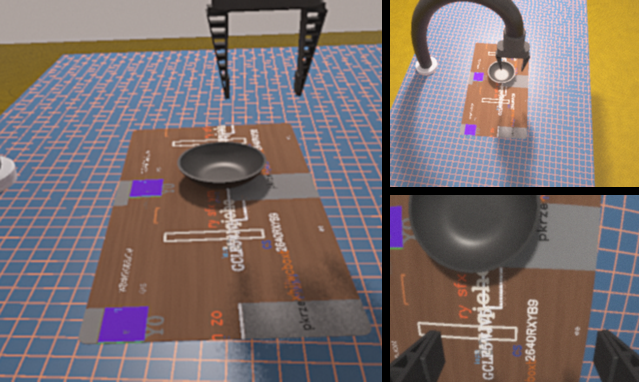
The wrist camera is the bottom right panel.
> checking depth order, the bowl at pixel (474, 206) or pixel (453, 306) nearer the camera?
the bowl at pixel (474, 206)
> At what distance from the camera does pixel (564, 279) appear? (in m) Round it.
approximately 0.24 m
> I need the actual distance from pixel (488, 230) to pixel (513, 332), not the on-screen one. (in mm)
approximately 110 mm
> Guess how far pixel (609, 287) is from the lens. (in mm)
approximately 246 mm
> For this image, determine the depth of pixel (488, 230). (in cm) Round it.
approximately 23 cm
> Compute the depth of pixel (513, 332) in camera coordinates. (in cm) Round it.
approximately 26 cm
